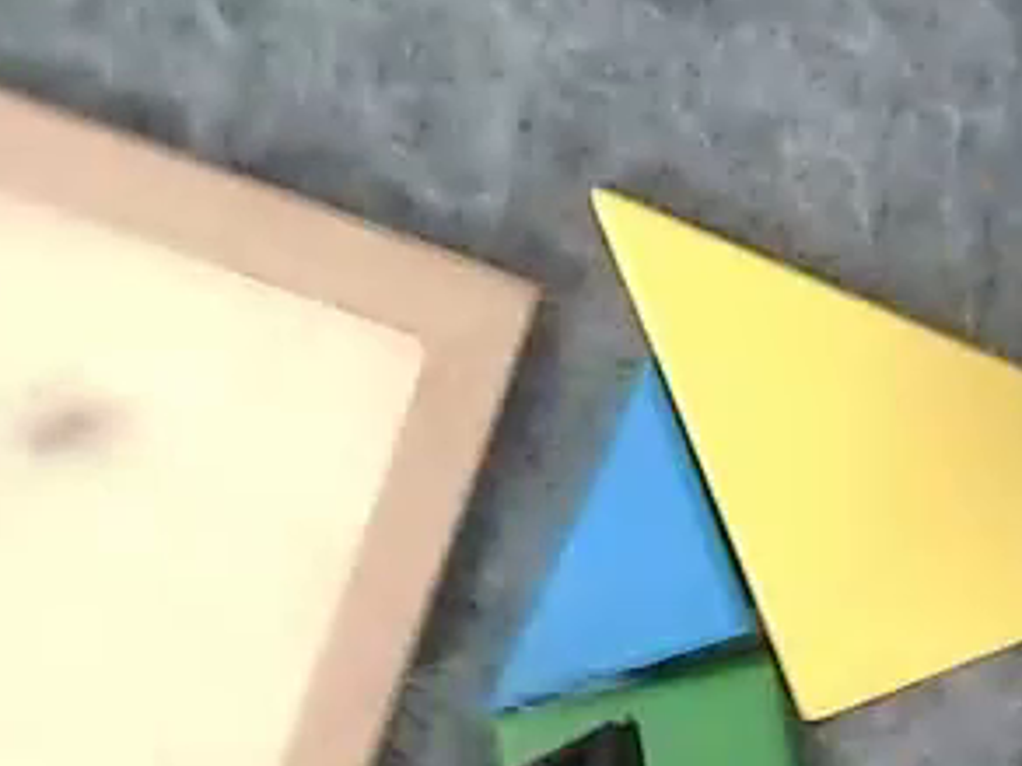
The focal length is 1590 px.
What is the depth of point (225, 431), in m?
0.182
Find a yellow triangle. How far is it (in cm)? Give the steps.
Location: (925, 505)
Edge pixels: (806, 711), (965, 349)
Size in the image = sqrt((965 - 806)^2 + (711 - 349)^2) = 395 px
Actual size: about 4.7 cm
Distance from the camera = focal length * actual size / size in the image = 1590 * 4.7 / 395 = 18.9 cm
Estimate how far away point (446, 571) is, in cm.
19.5
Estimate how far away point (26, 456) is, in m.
0.185
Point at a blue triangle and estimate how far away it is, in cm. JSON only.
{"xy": [638, 592], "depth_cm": 18.6}
